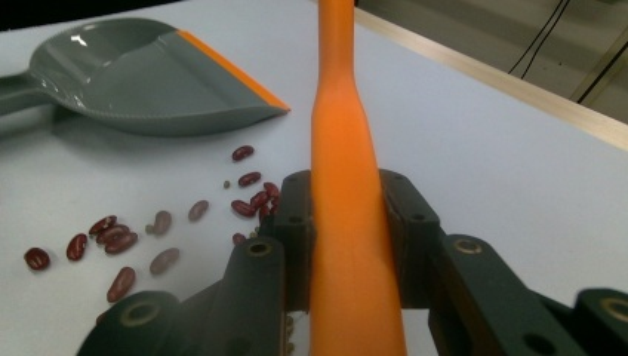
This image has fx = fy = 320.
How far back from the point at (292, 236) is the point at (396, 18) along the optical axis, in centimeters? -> 136.0 cm
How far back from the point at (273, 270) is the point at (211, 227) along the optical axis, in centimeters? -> 12.3 cm
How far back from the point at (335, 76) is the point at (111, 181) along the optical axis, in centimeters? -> 10.2 cm
